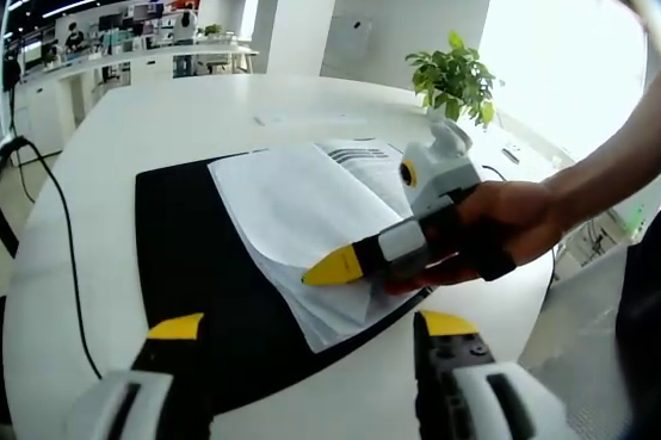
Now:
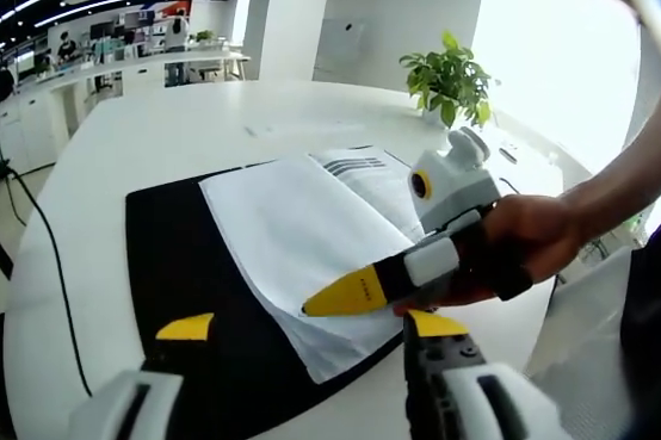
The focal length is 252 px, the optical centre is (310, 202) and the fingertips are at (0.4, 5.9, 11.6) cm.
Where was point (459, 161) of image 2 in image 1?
[442, 151]
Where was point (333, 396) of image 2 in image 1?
[331, 364]
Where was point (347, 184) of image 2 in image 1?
[350, 171]
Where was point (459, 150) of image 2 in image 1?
[441, 141]
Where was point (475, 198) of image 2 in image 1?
[454, 183]
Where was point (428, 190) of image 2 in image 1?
[414, 177]
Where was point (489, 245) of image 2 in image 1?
[464, 226]
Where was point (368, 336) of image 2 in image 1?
[366, 308]
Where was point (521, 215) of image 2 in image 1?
[498, 199]
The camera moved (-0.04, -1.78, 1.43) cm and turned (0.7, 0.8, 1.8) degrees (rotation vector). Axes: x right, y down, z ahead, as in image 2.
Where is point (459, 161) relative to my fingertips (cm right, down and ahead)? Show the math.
Match in image 1: (442, 151)
Lens distortion: too large to triangulate
Depth ~ 17.8 cm
Right of the camera ~ 12.2 cm
Down from the camera ~ -3.4 cm
From the fingertips = (right, down, depth) - fingertips = (12.2, -3.4, 17.8) - (0.4, 5.9, 11.6) = (11.8, -9.3, 6.2) cm
Is that point where the fingertips would close? no
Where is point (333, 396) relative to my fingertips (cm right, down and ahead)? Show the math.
Match in image 1: (331, 364)
Lens distortion: too large to triangulate
Depth ~ 14.5 cm
Right of the camera ~ 1.7 cm
Down from the camera ~ 14.4 cm
From the fingertips = (right, down, depth) - fingertips = (1.7, 14.4, 14.5) - (0.4, 5.9, 11.6) = (1.3, 8.5, 2.9) cm
Is that point where the fingertips would close? no
